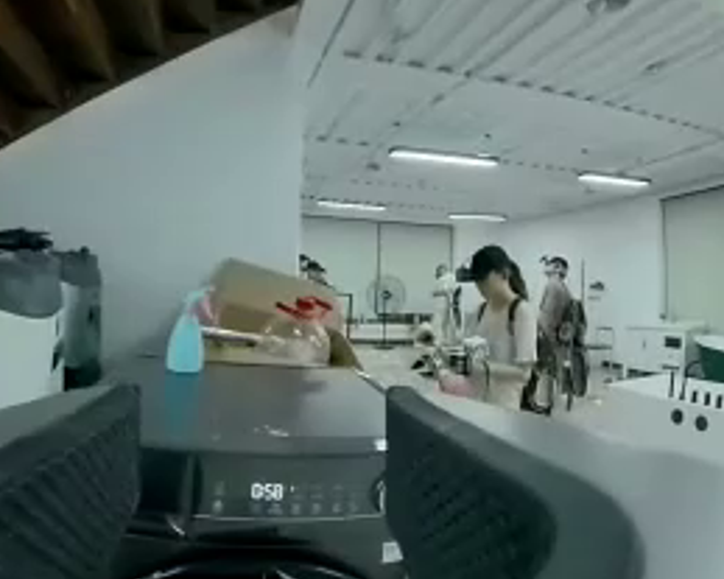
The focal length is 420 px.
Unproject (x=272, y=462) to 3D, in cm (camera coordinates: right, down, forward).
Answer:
(-11.2, 23.8, 56.9)

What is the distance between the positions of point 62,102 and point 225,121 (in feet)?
2.664

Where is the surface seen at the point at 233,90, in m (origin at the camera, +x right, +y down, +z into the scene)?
(-0.627, -0.996, 1.904)

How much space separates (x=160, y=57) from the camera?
164.2 cm

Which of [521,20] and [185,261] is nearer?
[185,261]

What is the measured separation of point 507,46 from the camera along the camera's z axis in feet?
8.434

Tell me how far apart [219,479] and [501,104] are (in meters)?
3.714

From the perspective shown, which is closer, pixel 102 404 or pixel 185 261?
pixel 102 404

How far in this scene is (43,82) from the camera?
50.56 inches

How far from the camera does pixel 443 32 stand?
2.407 m

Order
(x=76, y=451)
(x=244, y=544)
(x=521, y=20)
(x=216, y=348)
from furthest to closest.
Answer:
(x=521, y=20)
(x=216, y=348)
(x=244, y=544)
(x=76, y=451)

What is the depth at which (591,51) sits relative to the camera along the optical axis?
2591 millimetres

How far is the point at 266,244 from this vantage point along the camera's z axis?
84.87 inches

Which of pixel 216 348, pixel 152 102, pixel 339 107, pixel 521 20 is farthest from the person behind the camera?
pixel 339 107

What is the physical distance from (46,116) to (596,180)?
529.8 cm

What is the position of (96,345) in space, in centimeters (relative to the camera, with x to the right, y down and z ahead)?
(-105.1, 27.2, 152.5)

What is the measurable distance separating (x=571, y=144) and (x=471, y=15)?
8.496 feet

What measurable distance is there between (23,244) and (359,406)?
781mm

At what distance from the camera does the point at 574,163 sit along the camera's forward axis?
4688 millimetres

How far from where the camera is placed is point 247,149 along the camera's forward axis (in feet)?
6.563

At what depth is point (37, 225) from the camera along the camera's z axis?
158.2cm

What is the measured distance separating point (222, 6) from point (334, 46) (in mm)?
705

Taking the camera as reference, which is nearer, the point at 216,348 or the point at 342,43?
the point at 216,348
